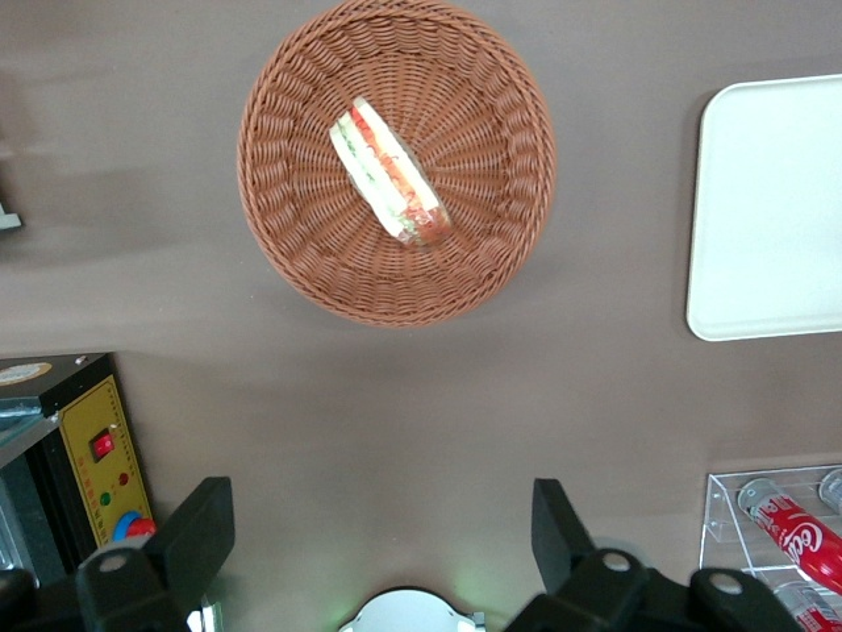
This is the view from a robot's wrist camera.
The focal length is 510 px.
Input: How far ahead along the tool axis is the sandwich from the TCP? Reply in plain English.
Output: The sandwich is 27.8 cm ahead.
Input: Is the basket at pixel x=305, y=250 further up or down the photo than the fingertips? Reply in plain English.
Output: The basket at pixel x=305, y=250 is further up in the photo.
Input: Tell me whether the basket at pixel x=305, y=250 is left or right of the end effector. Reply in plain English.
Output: The basket? left.
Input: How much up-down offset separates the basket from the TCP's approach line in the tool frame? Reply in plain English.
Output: Shift 6.5 cm up to line up.
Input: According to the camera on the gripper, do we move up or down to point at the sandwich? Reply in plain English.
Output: Move the hand up.
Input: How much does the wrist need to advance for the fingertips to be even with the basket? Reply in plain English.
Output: About 36.8 cm along the axis.
